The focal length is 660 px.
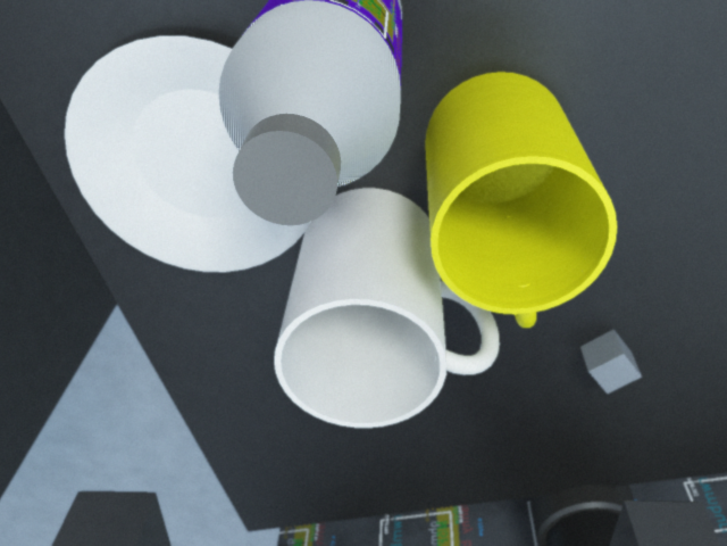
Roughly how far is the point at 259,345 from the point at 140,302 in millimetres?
87

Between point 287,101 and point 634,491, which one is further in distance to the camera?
point 634,491

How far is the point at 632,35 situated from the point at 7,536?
254.0 cm

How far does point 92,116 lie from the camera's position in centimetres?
37.1

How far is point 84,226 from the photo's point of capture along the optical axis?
428 mm

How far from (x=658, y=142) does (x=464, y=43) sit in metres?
0.128

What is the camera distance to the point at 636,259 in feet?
1.376

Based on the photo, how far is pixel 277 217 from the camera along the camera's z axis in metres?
0.197

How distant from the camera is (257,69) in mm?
213

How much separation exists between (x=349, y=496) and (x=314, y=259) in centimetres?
29.5

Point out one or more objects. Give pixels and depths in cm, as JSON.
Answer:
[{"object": "cube", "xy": [610, 362], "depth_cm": 43.5}, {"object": "mug", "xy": [517, 209], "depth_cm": 38.4}, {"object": "bottle", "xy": [311, 101], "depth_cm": 20.2}, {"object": "plate", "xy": [166, 157], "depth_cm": 39.3}]

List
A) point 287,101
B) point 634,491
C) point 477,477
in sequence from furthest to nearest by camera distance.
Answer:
point 634,491 → point 477,477 → point 287,101

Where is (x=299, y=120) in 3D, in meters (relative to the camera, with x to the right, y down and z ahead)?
(-0.018, -0.044, 0.189)

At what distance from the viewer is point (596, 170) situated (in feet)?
1.265

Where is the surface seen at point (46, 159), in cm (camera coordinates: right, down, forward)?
(-18.9, -6.8, 40.3)

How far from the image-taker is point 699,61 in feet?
1.137

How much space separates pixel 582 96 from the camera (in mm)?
361
